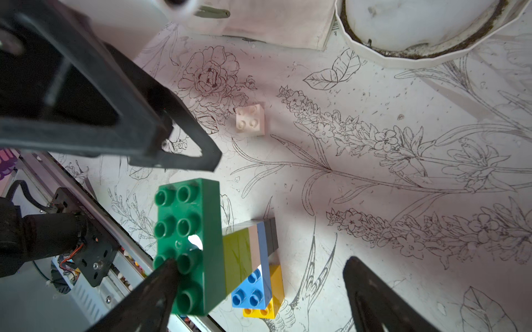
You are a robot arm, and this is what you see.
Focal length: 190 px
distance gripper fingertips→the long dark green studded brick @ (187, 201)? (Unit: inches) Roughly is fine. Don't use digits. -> two inches
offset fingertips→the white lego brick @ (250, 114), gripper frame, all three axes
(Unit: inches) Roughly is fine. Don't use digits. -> left by one inch, then up by one inch, then forward by seven inches
